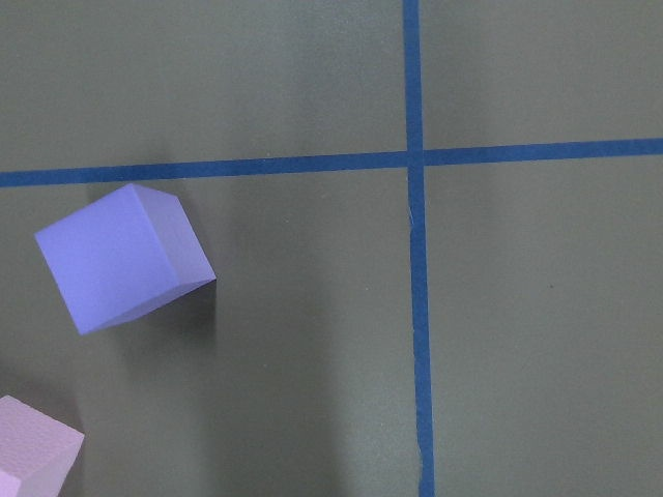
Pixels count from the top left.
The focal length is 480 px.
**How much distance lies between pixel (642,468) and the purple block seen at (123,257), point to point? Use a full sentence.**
As the crow flies, pixel (642,468) to the purple block seen at (123,257) is 343 millimeters.

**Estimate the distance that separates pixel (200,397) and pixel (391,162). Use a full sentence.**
Pixel (391,162) lies at a distance from pixel (200,397) of about 200 millimeters.

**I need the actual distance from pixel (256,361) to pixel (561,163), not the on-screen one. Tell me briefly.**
distance from pixel (256,361) to pixel (561,163) is roughly 235 millimeters

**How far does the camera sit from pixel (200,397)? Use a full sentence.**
The estimated depth of pixel (200,397) from the camera is 318 millimeters.

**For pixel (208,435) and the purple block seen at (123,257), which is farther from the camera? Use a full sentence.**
Looking at pixel (208,435) and the purple block seen at (123,257), the one further back is pixel (208,435).

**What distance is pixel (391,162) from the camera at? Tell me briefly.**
The range from the camera to pixel (391,162) is 308 millimeters.

